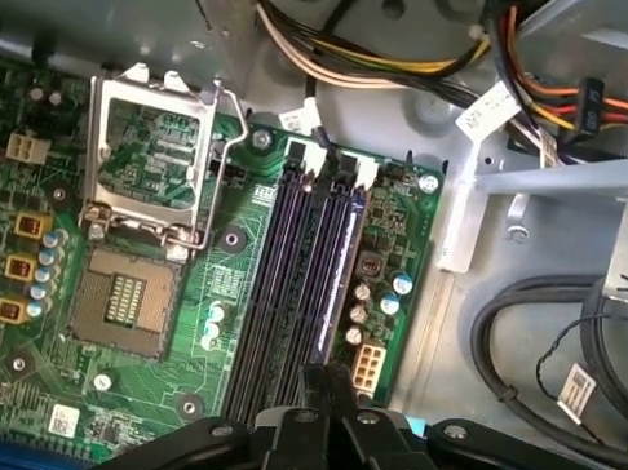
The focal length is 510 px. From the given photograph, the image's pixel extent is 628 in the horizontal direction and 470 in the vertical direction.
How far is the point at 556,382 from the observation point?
237 mm

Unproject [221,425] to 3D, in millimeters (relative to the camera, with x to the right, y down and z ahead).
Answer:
(-20, 40, 108)

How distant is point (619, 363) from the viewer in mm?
238

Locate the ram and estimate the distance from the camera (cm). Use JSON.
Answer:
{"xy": [340, 269], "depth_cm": 19.0}

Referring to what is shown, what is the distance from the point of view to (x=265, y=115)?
0.219 m

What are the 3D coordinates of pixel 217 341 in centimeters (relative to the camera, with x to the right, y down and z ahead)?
(-4.1, 4.5, 21.6)

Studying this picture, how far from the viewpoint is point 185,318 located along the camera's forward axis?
0.705 feet

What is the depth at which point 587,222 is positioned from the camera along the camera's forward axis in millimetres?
234

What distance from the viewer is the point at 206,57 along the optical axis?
0.505 feet

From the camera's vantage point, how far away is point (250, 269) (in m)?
0.215

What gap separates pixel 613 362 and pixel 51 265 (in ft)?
0.819

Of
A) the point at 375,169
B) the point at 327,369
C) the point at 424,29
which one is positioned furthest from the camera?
the point at 424,29

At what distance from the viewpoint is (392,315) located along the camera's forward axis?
0.220m

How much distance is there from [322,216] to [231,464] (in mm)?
122

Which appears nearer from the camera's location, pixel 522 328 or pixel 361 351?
pixel 361 351

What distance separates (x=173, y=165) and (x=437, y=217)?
11.5 cm

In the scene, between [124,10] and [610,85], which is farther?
[610,85]

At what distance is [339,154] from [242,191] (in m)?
0.043

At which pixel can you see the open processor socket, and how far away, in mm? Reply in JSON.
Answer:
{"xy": [132, 295], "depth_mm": 212}
